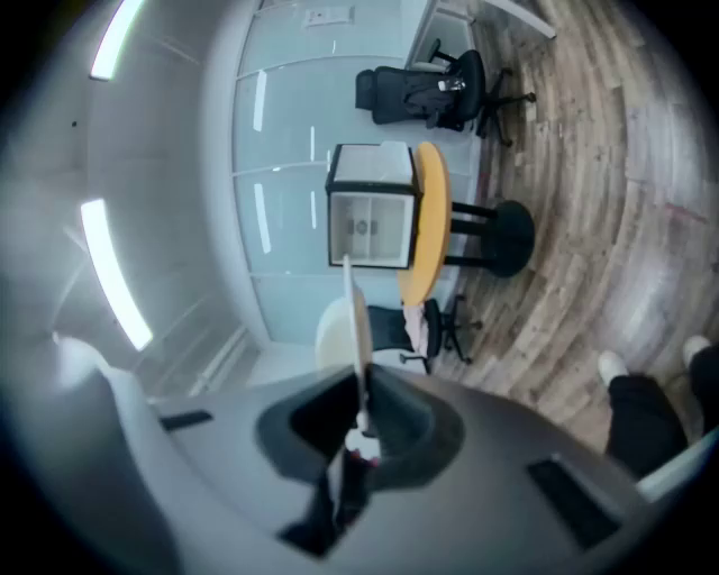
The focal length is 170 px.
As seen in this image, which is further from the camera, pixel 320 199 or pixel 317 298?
pixel 317 298

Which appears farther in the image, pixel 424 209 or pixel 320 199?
pixel 320 199

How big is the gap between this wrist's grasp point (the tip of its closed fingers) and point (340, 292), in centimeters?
167.8

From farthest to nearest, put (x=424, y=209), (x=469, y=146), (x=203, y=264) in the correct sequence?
(x=203, y=264) → (x=469, y=146) → (x=424, y=209)

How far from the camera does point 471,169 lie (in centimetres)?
115.6

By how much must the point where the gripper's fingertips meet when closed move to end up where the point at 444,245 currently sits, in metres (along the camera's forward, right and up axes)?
(0.449, 0.298, 0.190)

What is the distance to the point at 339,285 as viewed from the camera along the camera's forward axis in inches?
68.33

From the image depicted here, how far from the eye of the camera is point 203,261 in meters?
1.663

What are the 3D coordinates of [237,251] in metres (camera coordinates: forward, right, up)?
(1.613, -1.370, 0.366)

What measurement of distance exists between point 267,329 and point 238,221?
143.3cm

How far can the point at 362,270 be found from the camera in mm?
1619

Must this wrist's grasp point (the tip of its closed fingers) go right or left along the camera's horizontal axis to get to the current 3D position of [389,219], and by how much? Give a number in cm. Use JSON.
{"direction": "right", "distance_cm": 17.4}

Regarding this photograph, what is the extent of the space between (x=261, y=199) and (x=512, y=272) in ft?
6.927

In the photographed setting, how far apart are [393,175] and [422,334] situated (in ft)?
4.154

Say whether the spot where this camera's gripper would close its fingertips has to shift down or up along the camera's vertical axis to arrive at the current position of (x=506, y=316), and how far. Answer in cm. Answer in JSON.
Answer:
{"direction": "down", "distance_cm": 16.5}

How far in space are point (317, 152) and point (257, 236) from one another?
988 millimetres

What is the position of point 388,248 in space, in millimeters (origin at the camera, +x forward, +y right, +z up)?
(1052, 168, 224)

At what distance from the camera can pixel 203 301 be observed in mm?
1727

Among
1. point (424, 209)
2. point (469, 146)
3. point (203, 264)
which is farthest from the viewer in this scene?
point (203, 264)

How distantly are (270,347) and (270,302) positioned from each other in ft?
2.810

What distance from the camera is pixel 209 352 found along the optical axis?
1793 millimetres

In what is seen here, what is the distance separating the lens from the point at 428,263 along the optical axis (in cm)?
68.3

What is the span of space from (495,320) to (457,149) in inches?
55.70

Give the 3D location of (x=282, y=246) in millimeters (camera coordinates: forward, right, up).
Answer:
(1572, -785, 374)

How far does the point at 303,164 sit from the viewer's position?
1.216m

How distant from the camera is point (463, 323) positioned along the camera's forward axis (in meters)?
1.428

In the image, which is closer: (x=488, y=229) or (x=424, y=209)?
(x=424, y=209)
